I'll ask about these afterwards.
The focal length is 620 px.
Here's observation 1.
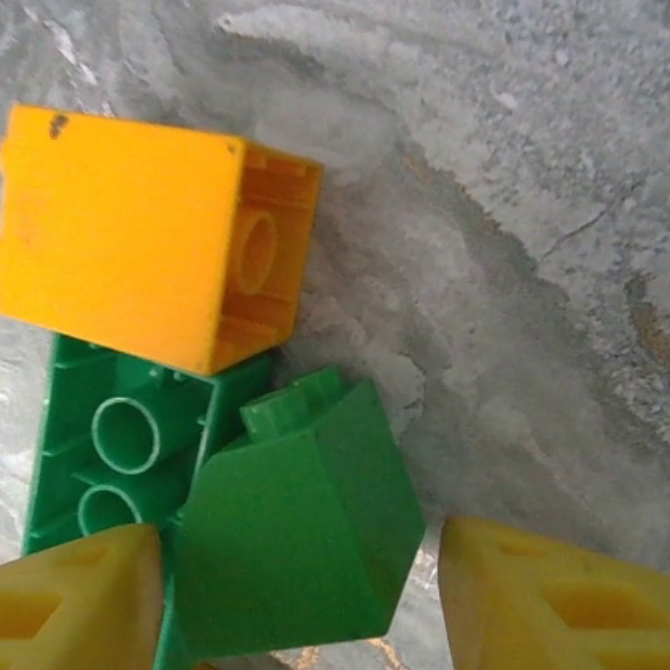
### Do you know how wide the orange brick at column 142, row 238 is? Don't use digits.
three centimetres

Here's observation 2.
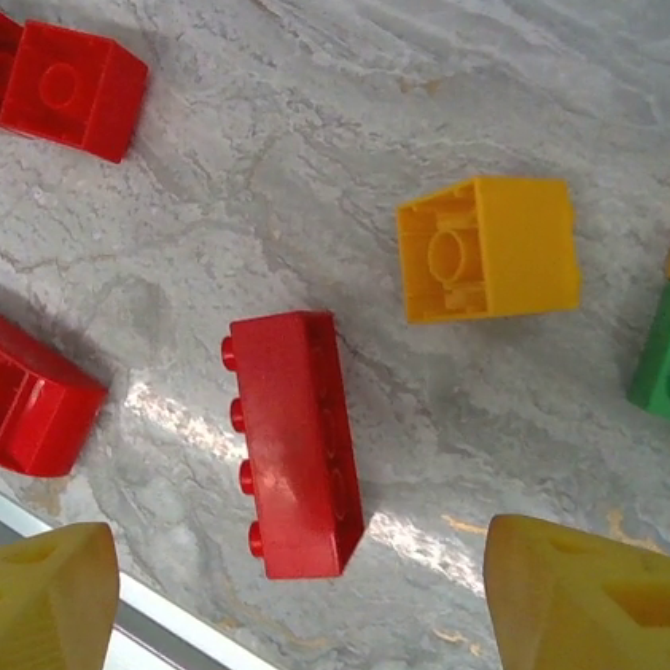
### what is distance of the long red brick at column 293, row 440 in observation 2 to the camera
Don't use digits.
fifteen centimetres

